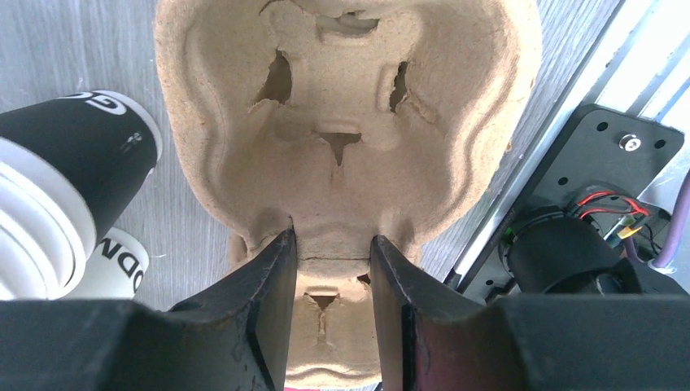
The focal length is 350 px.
Comparing the spot at pixel (x=681, y=182) with the spot at pixel (x=333, y=261), the nearer to the camera is the spot at pixel (x=333, y=261).
Depth comparison of the spot at pixel (x=617, y=221) and the spot at pixel (x=32, y=185): the farther is the spot at pixel (x=617, y=221).
The spot at pixel (x=205, y=299) and the spot at pixel (x=32, y=185) sit about 10.9 cm from each other.
The distance between the lens and the spot at pixel (x=40, y=228) is 13.4 cm.
